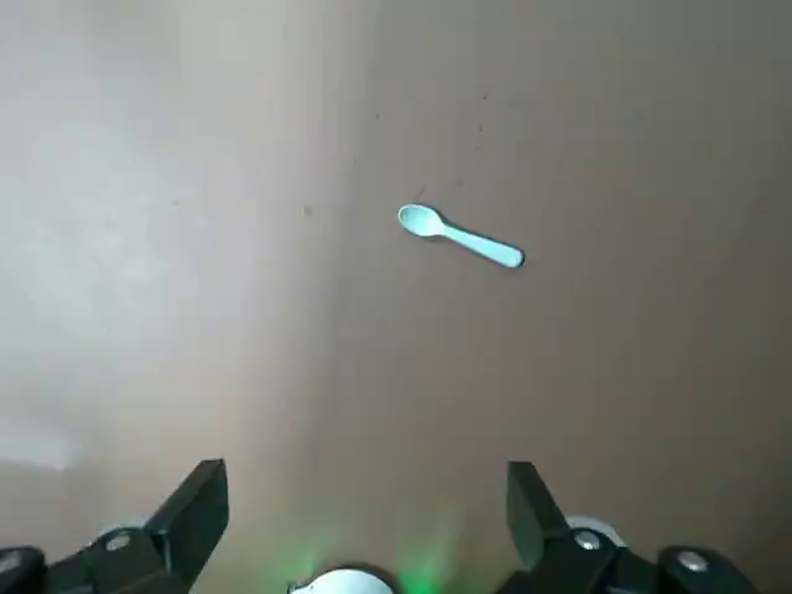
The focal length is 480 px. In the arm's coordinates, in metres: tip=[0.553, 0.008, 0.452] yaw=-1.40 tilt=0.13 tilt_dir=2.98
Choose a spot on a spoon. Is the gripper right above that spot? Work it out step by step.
Spoon: pixel (418, 219)
Spot straight below the gripper: (406, 258)
Gap right in the image ≈ 0.015 m
Gap up in the image ≈ 0.047 m
Image right, in the arm's axes = (cos(yaw), sin(yaw)) = (cos(-1.40), sin(-1.40)) = (0.170, -0.985)
Image up, in the arm's axes = (-sin(yaw), cos(yaw)) = (0.985, 0.170)
Move = gap right × image right + gap up × image up = 0.015 × (0.170, -0.985) + 0.047 × (0.985, 0.170) = (0.049, -0.007) m
Goal = tip + move = (0.553, 0.008) + (0.049, -0.007) = (0.602, 0.001) m
Length of the move = √(0.049² + (-0.007)²) = 0.049 m
Lined up (within 0.02 m)? 0.049 ≥ 0.02, so no
